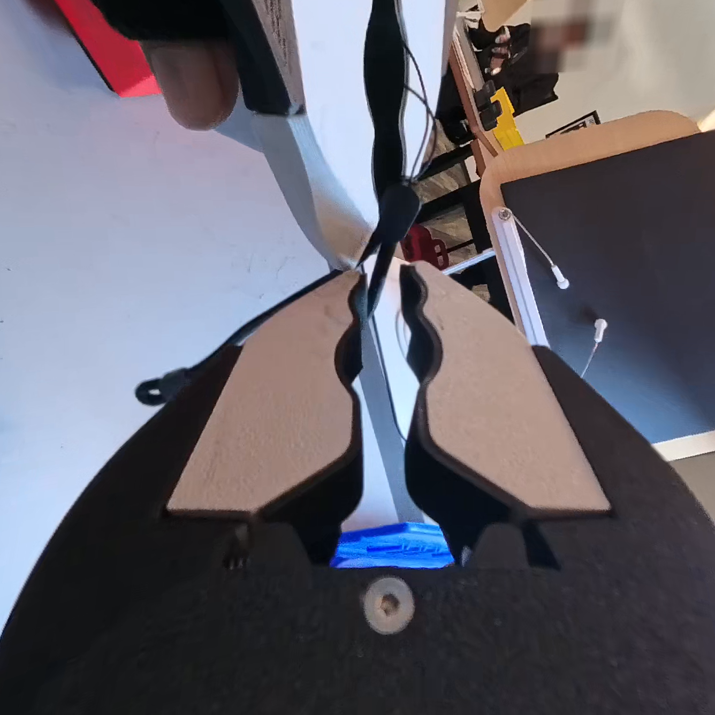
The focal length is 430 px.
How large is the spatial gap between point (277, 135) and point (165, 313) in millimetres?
198

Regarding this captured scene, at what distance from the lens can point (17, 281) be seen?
0.201m

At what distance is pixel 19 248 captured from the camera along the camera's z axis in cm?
20.4

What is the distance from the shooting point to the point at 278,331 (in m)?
0.101

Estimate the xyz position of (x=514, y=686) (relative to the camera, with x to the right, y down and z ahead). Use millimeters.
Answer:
(16, 33, 47)

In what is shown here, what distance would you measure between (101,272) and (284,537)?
22.1 centimetres

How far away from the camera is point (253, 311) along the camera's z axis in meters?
0.321

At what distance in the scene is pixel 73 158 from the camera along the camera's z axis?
0.230 m

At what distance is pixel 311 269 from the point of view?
393 mm

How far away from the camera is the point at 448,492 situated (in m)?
0.071

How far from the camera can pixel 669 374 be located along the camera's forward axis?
39.8 centimetres

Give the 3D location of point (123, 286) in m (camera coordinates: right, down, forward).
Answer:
(-0.126, -0.041, 0.242)

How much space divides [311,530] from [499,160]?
1.489 feet

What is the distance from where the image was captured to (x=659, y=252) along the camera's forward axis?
39.9cm

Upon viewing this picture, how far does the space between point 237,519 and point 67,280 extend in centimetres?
20.5

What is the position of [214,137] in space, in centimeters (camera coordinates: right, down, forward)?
(-11.0, -17.2, 32.3)
